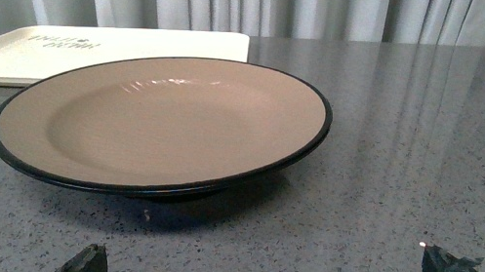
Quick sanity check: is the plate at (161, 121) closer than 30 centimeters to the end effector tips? yes
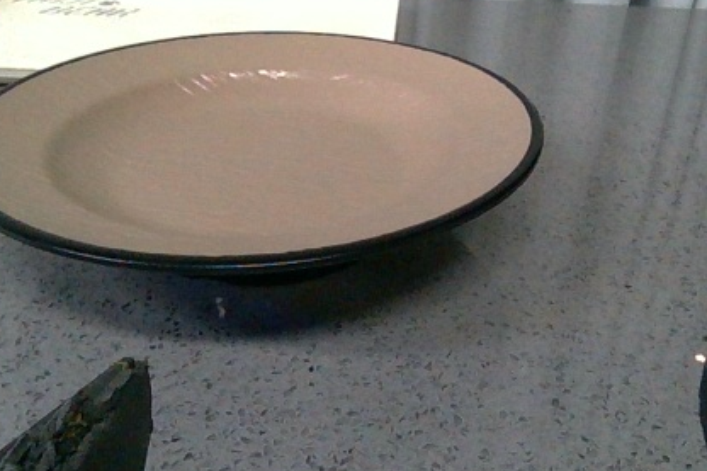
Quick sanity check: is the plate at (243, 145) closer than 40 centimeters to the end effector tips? yes
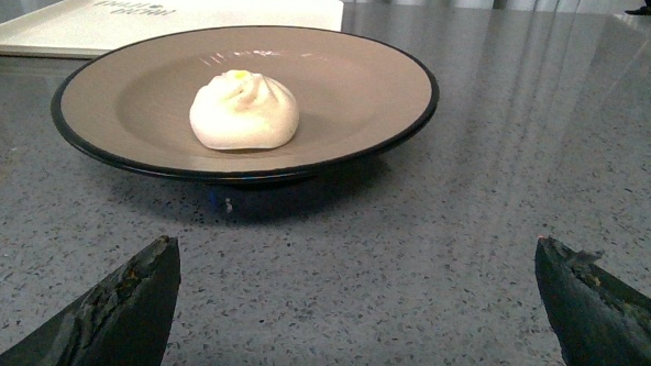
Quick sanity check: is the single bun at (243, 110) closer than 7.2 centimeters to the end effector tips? no
